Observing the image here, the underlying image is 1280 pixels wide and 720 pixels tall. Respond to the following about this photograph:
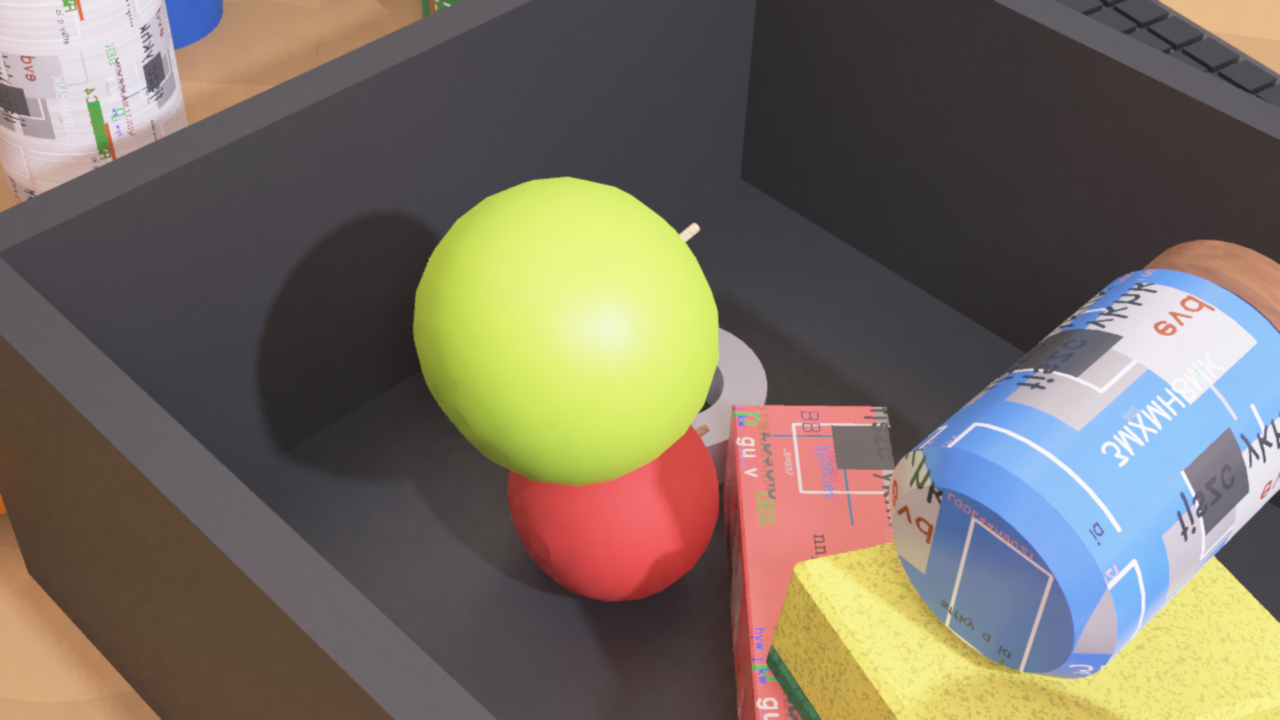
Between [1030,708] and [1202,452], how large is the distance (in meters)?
0.07

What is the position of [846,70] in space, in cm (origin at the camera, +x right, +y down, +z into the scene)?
(6.9, -9.6, 54.9)

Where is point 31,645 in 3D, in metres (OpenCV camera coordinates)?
(-0.168, 0.079, 0.457)

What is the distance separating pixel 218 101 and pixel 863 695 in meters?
0.40

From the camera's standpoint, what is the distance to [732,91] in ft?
1.91

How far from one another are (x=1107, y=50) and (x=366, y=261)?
22.4cm

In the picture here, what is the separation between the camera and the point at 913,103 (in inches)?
21.04

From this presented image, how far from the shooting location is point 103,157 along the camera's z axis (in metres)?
0.57

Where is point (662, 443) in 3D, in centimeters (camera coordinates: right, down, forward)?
(0.5, 2.0, 39.7)

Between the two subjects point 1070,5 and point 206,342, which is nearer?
point 206,342

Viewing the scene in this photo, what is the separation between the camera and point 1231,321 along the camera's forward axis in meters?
0.36

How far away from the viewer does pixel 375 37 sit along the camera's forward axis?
68.4 cm

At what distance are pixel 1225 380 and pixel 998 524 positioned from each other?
0.06m

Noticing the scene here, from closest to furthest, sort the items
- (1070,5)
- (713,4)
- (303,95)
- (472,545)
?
1. (303,95)
2. (472,545)
3. (713,4)
4. (1070,5)

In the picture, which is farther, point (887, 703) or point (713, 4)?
point (713, 4)

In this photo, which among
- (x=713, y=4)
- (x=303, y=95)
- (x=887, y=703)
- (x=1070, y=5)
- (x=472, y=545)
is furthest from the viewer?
(x=1070, y=5)

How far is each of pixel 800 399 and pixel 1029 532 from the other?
0.675ft

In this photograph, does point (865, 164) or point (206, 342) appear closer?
point (206, 342)

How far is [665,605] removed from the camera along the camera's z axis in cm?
47.0

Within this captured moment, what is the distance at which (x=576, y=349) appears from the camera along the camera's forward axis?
0.37 meters

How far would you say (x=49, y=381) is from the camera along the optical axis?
1.189 feet

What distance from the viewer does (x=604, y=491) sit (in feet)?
1.42

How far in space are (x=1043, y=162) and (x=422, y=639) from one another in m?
0.23
